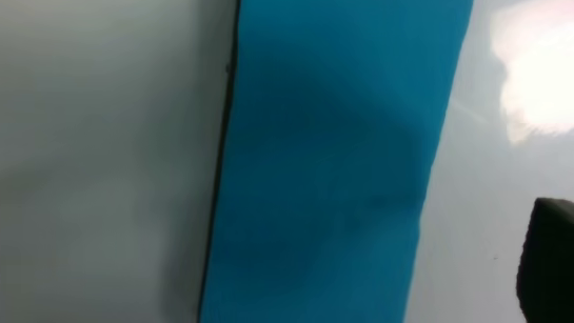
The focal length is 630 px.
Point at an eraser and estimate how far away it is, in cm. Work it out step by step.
Position in the image: (342, 139)
Edges: (223, 133), (433, 160)
Span in the image = √((433 - 223)² + (160 - 133)²) = 212 px
Physical span ≈ 4.7 cm
Depth = focal length · physical span / span in the image = 630 · 4.7 / 212 = 14.0 cm
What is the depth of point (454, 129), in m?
0.158
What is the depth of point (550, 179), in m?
0.163
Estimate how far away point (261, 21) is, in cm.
13.2
